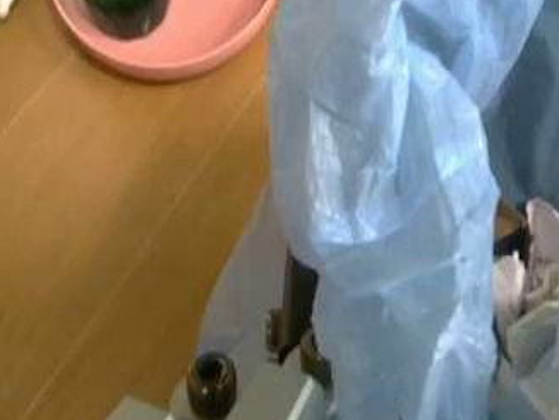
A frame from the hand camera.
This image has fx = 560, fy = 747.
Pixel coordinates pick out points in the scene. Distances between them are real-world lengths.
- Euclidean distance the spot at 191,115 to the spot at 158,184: 0.055 m
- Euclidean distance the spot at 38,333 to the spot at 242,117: 0.204 m
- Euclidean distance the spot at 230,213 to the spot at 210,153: 0.045 m
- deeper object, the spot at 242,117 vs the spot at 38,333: the spot at 242,117
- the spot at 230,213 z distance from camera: 0.456 m
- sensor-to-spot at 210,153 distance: 0.473 m
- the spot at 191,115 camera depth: 0.484 m
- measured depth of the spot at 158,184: 0.462 m
